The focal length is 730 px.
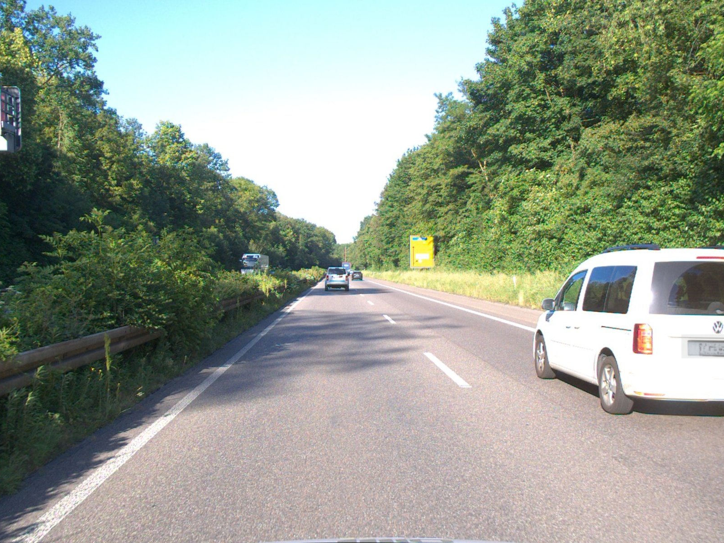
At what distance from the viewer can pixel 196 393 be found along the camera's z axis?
9.02 metres

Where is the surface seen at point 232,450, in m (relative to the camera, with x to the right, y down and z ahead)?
(-1.10, 1.45, 6.18)

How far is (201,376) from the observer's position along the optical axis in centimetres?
1043

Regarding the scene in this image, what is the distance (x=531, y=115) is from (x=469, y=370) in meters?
38.1

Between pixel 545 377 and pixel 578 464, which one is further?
pixel 545 377

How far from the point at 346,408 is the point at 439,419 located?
3.75ft

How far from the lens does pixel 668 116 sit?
27955 millimetres

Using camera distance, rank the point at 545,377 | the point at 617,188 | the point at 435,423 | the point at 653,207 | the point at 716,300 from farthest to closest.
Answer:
the point at 617,188, the point at 653,207, the point at 545,377, the point at 435,423, the point at 716,300

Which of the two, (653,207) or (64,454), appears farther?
(653,207)

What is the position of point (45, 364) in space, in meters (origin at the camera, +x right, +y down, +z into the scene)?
(-3.07, 0.86, 7.08)

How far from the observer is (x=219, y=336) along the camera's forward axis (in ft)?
49.8

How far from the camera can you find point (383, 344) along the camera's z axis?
1548 cm

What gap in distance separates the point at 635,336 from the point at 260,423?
156 inches

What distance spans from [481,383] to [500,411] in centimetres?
210

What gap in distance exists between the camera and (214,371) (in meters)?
11.0

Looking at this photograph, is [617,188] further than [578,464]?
Yes

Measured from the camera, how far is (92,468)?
18.5 feet

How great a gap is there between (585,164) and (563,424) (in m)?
32.5

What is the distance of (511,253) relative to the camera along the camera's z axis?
165 feet

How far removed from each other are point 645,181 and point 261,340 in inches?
752

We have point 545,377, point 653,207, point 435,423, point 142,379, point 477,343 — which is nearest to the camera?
point 435,423

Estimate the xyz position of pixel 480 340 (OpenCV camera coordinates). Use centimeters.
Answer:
(267, 148, 1641)

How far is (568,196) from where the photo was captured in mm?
42015
